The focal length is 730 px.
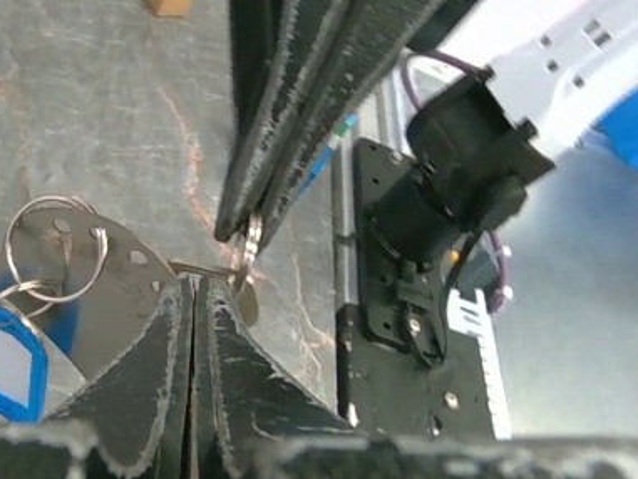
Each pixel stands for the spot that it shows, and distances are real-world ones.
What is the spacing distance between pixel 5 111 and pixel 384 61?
38.4cm

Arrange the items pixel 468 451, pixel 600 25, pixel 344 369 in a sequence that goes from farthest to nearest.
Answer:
pixel 344 369 → pixel 600 25 → pixel 468 451

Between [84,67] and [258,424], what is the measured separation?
0.50 meters

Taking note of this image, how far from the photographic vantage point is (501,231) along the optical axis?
668mm

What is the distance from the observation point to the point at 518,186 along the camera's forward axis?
19.00 inches

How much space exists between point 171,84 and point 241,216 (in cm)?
43.1

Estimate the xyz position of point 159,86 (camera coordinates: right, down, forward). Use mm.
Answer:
(-126, -120, 552)

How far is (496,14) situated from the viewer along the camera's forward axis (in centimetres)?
78.1

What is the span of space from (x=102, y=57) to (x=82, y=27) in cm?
3.5

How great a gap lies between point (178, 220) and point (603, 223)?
46.8 centimetres

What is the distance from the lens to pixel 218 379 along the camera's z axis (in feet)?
0.31

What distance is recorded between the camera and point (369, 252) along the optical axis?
0.55 meters

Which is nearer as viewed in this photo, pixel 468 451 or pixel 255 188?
pixel 468 451

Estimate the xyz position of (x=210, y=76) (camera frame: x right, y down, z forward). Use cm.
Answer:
(-9.2, -13.6, 59.1)

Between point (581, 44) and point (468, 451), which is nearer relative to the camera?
point (468, 451)

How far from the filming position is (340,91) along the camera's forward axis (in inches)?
5.92

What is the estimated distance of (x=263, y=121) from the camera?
15.2cm

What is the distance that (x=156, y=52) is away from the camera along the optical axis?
0.57 metres

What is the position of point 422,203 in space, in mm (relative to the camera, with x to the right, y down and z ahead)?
(70, -26, 527)

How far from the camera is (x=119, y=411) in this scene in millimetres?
81

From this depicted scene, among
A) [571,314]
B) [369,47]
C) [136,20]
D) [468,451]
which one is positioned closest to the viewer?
[468,451]

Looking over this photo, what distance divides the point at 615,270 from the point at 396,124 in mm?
245

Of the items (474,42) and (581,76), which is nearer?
(581,76)
